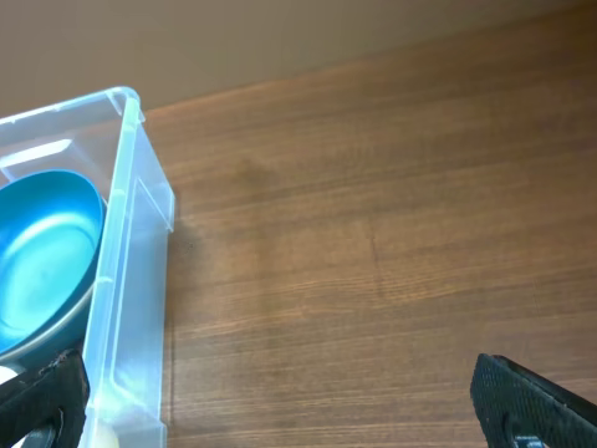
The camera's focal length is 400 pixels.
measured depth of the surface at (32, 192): 427 mm
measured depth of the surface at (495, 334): 323 mm
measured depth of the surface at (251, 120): 544 mm
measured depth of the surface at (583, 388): 290 mm
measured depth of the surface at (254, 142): 516 mm
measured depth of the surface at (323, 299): 368 mm
